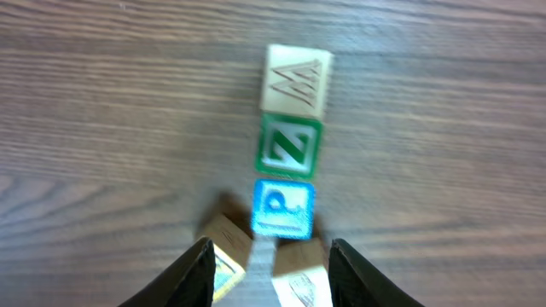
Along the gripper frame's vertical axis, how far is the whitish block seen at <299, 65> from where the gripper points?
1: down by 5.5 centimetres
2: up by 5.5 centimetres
2
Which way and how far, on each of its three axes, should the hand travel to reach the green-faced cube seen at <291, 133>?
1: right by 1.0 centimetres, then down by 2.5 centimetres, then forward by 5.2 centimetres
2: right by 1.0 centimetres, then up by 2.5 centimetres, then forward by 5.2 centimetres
2
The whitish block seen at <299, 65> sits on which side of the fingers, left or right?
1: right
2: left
1
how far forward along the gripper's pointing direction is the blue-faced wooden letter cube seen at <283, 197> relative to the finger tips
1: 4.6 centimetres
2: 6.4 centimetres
1
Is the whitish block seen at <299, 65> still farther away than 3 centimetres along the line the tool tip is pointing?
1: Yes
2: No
1
